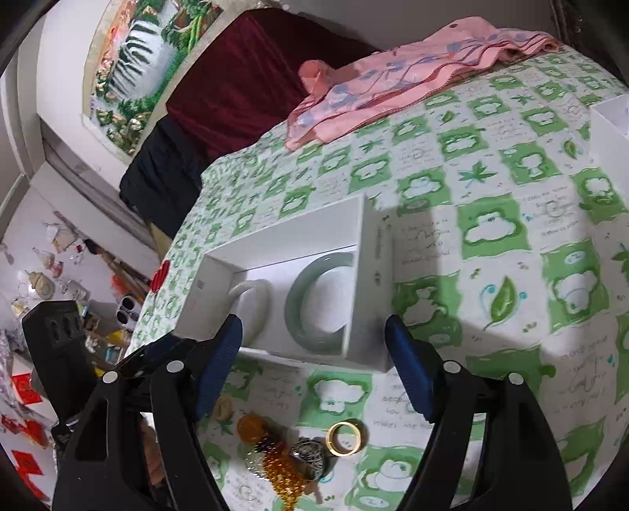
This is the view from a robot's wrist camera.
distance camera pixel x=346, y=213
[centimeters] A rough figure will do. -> 15 centimeters.
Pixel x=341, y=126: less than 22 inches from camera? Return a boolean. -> True
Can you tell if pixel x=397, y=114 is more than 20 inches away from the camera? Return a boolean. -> False
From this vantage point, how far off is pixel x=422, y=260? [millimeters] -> 139 millimeters.
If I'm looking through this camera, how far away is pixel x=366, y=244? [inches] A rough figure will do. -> 5 inches.
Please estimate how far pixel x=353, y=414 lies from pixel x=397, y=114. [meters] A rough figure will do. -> 0.30 meters.
